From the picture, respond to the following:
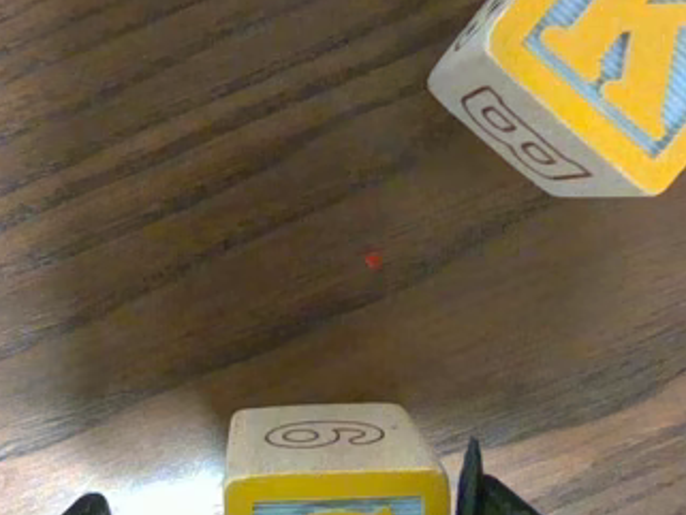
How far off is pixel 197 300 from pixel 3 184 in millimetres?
37

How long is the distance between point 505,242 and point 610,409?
1.39 inches

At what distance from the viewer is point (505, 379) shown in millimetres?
122

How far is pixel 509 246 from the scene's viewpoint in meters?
0.12

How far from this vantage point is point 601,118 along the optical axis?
89mm

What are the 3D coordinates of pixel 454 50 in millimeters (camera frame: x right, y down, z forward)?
(16, -30, 104)

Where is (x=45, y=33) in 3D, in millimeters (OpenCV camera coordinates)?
(-48, -36, 108)

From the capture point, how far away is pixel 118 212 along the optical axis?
4.40 inches

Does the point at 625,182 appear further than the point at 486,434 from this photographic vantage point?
No

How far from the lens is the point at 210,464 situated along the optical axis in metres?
0.12

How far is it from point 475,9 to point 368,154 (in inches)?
1.13

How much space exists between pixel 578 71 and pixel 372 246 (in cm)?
4.3

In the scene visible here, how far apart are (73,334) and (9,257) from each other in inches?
0.65

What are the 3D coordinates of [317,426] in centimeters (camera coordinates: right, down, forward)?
(-0.4, 2.6, 10.7)

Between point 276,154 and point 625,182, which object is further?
point 276,154

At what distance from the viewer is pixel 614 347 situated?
124 millimetres

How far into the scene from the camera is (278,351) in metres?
0.12

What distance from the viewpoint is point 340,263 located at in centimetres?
11.7

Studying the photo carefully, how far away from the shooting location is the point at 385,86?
11.6cm
